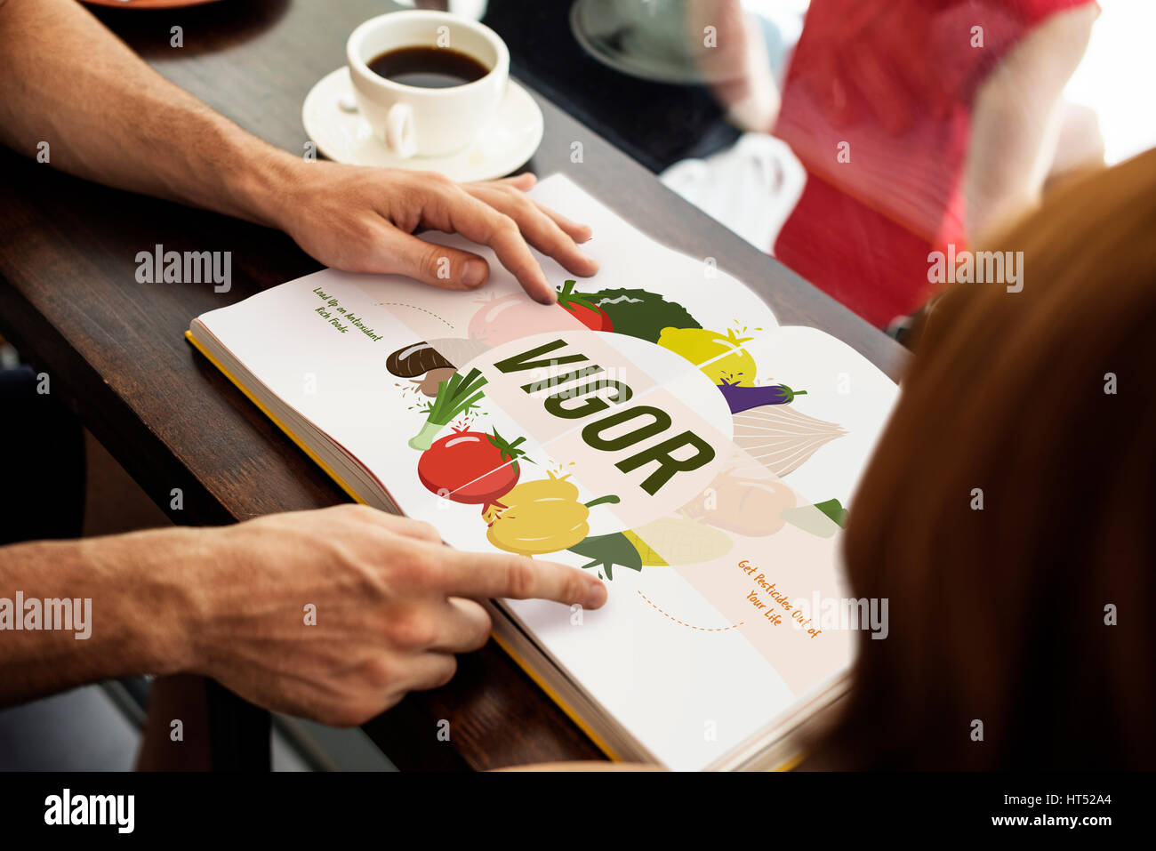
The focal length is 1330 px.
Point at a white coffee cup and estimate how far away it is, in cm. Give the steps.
Position in the image: (423, 105)
Edge pixels: (346, 60), (501, 103)
Size in pixels = sqrt((501 - 346)^2 + (103 - 60)^2) = 161 px
Actual size: about 9.9 cm
Depth = focal length * actual size / size in pixels = 1330 * 9.9 / 161 = 81.8 cm
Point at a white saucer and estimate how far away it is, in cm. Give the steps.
Position in the image: (462, 165)
Edge pixels: (303, 122), (536, 145)
Size in pixels = sqrt((536 - 303)^2 + (145 - 122)^2) = 234 px
Actual size: about 15.0 cm
Depth = focal length * actual size / size in pixels = 1330 * 15.0 / 234 = 85.3 cm
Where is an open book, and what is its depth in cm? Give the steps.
Position in the image: (598, 470)
Edge pixels: (297, 280), (852, 632)
Size in pixels = sqrt((852 - 297)^2 + (632 - 280)^2) = 657 px
Actual size: about 32.8 cm
Depth = focal length * actual size / size in pixels = 1330 * 32.8 / 657 = 66.4 cm
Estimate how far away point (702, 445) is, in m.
0.67
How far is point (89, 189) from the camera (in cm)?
80.7
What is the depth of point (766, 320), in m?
0.75
